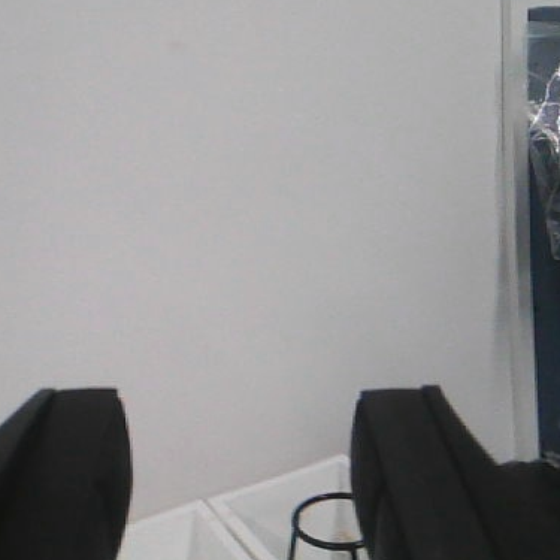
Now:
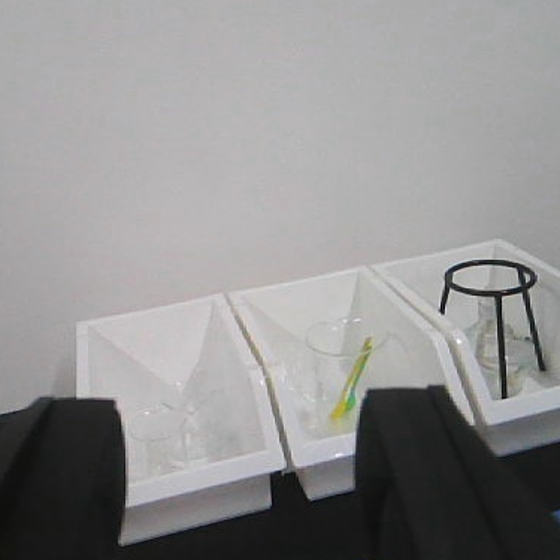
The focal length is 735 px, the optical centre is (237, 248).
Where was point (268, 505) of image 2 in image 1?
out of view
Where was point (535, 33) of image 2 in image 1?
[359, 239]
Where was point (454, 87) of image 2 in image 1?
[286, 295]
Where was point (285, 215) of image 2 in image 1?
hidden
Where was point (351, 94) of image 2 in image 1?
[179, 308]
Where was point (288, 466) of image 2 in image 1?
out of view
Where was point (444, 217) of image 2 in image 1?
[285, 430]
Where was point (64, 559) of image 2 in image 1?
on the gripper
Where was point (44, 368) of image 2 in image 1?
out of view
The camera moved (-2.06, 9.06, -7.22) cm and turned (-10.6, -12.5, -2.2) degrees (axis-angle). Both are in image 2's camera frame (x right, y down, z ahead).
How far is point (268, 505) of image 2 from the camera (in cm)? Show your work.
Same point in image 1: out of view, so can't triangulate
Estimated depth ≈ 61.1 cm
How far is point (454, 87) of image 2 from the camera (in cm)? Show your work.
Same point in image 1: (286, 295)
Lens distortion: small
Corrected for the turn = (286, 295) rotated by (10.6, 12.5, 2.2) degrees = (454, 162)
Disparity in y = 162 - 87 = 75 px
Pixels from centre = 162 - 248 = -86 px
Depth = (focal length × move down - pixels from centre × move ahead) / disparity = (735 × 9.06 - (-86) × (-7.22)) / 75 = (6659.1 - 620.92) / 75 = 6038.18 / 75 = 80.5 cm
